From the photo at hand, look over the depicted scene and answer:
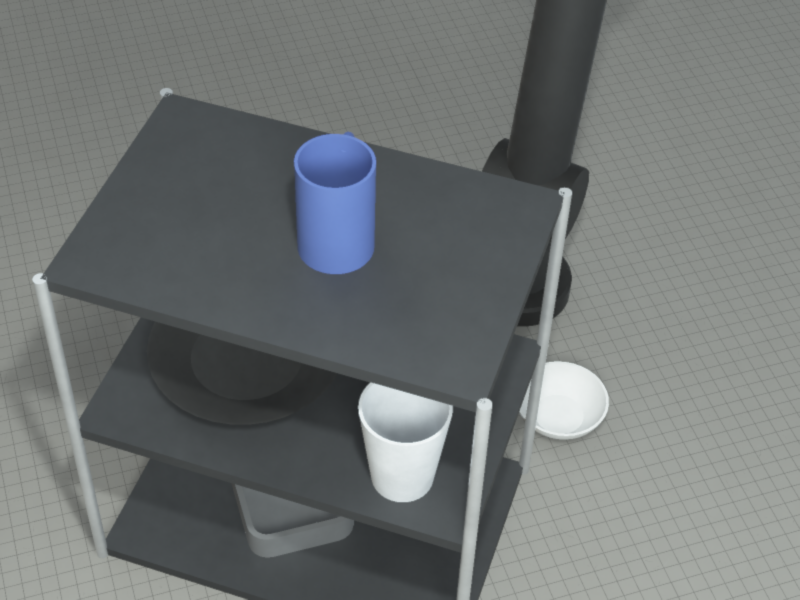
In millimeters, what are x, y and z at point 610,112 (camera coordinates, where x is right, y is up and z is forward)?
(312, 277, 2231)

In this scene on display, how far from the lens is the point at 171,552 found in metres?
1.697

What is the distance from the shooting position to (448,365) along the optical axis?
130.8 centimetres

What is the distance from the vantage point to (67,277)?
4.475 feet

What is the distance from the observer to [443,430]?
55.15 inches

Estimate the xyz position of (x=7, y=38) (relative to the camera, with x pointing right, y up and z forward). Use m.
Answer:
(-0.601, 0.400, 2.308)

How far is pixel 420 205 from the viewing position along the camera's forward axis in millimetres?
1436

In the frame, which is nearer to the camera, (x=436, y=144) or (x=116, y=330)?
(x=116, y=330)

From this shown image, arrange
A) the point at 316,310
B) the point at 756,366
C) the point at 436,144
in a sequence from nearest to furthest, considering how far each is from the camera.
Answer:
the point at 316,310 < the point at 756,366 < the point at 436,144

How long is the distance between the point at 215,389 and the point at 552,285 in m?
0.364

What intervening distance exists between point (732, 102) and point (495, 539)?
2.855 feet

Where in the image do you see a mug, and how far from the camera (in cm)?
(335, 212), 131.5 cm

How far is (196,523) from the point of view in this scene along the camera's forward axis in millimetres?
1724

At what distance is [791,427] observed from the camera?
6.082 feet

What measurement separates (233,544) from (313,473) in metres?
0.252

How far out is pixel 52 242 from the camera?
6.653 feet

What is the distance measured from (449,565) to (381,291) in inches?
18.04
